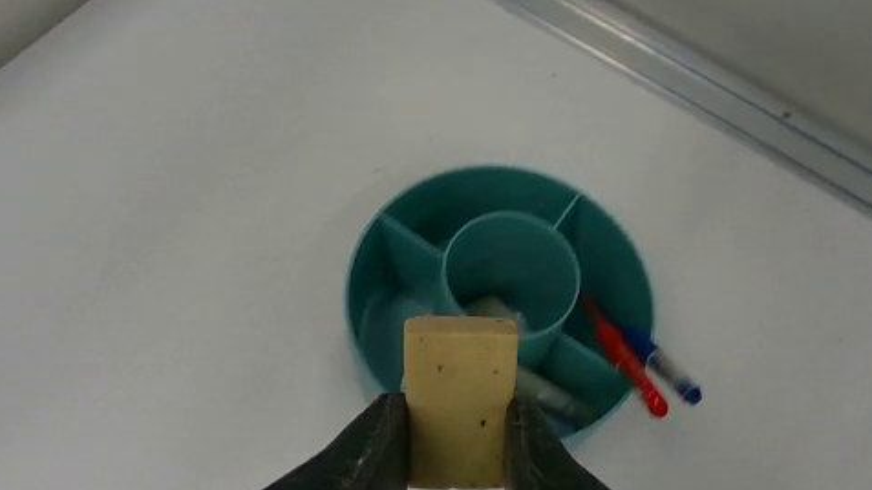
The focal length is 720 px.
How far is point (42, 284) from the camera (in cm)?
40.8
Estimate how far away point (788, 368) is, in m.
0.447
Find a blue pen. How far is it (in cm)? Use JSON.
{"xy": [648, 351], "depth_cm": 32.4}
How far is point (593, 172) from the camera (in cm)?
48.6
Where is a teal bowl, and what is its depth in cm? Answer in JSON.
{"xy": [474, 233], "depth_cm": 32.8}
